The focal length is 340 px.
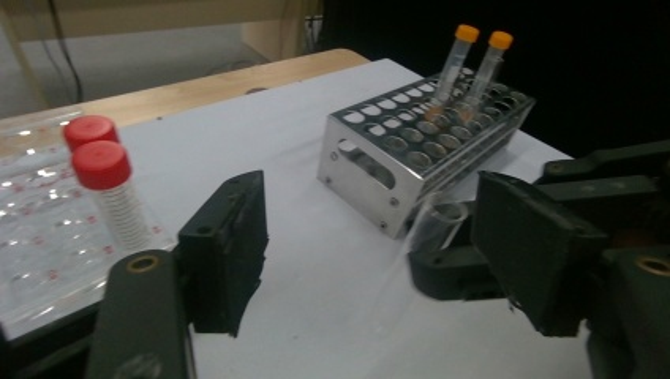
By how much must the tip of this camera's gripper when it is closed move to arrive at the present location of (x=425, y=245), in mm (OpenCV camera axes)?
(28, 17, 32)

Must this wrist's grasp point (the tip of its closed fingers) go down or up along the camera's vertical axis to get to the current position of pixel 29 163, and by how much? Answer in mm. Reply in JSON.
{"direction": "up", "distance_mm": 22}

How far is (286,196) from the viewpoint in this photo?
320 millimetres

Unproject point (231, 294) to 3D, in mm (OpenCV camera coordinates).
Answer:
(-21, 22, 71)

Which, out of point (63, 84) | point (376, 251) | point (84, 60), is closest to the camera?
point (376, 251)

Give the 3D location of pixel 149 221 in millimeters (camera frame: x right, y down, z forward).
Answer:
(-103, 19, 191)

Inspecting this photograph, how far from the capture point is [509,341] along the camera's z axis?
9.76 inches

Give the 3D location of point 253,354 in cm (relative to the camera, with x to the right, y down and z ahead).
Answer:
(-5.0, 10.4, 21.4)

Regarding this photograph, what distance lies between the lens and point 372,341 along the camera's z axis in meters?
0.233

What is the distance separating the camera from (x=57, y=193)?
0.639ft

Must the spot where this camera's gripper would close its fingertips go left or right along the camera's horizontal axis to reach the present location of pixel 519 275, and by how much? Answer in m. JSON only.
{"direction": "right", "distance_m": 0.034}

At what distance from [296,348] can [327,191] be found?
0.151 m

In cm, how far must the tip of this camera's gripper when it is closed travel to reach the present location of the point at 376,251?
18.5

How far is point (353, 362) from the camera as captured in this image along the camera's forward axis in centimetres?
22.1

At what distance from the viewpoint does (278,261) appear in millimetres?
267

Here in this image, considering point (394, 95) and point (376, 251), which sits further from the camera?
point (394, 95)

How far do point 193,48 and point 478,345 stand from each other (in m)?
2.249

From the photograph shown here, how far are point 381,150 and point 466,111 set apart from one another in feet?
0.434

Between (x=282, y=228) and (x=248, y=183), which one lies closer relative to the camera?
(x=248, y=183)

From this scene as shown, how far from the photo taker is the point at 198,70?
1860mm

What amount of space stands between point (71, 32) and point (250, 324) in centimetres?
140.6

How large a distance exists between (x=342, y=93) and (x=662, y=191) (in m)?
0.394

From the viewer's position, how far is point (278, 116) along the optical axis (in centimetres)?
41.4

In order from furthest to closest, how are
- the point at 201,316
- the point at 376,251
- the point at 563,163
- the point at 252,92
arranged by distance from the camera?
the point at 252,92 → the point at 376,251 → the point at 563,163 → the point at 201,316

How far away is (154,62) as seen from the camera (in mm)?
1849

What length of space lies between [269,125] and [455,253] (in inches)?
12.30

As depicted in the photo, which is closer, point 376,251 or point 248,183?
point 248,183
